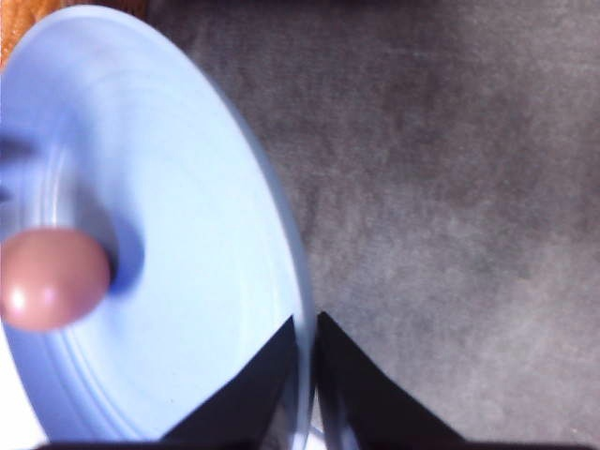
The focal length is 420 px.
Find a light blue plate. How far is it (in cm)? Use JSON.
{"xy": [126, 149], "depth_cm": 16.3}
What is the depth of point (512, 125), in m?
0.158
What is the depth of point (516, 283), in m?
0.161
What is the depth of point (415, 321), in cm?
18.6
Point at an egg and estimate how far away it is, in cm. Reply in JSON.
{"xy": [54, 269], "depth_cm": 16.7}
